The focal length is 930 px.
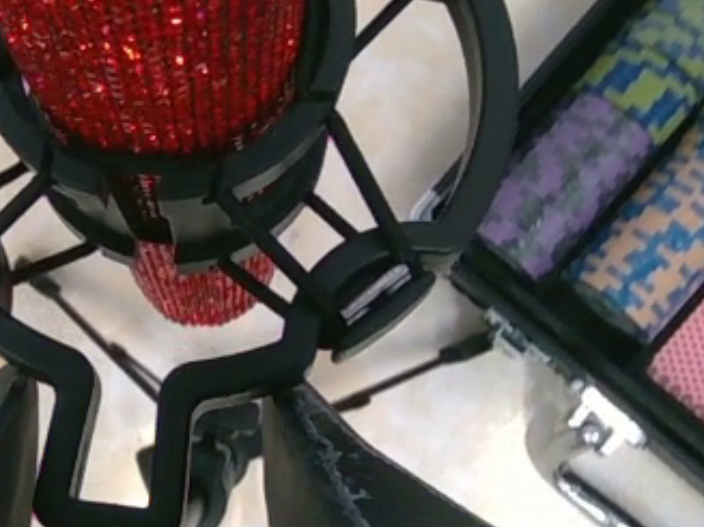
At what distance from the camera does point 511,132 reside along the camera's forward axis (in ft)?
0.466

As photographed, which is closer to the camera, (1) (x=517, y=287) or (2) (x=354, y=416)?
(1) (x=517, y=287)

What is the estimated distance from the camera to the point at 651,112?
0.362 meters

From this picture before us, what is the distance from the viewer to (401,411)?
394 mm

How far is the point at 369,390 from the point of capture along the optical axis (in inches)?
15.46

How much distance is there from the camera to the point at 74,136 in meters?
0.129

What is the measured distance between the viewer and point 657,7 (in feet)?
1.219

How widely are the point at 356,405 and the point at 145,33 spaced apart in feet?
0.998

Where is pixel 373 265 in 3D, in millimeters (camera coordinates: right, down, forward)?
(2, 0, 134)

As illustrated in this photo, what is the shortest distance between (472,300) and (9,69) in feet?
0.867

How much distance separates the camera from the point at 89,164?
12.9 cm

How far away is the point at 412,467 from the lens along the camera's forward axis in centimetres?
39.4

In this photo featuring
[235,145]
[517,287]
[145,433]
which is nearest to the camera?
[235,145]

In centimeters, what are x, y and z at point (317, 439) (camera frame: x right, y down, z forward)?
(-0.4, 2.0, 10.8)

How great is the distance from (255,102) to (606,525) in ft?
1.031

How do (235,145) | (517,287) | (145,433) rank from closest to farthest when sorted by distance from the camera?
(235,145)
(517,287)
(145,433)

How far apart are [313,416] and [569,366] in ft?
0.848

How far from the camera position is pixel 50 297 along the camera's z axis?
1.265 ft

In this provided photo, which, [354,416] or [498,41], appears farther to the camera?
[354,416]

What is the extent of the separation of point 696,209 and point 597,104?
0.051 meters

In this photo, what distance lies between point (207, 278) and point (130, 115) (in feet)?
0.177

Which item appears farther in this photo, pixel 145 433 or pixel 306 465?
pixel 145 433

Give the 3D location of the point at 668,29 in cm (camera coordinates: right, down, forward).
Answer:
(11.3, -8.6, 36.5)
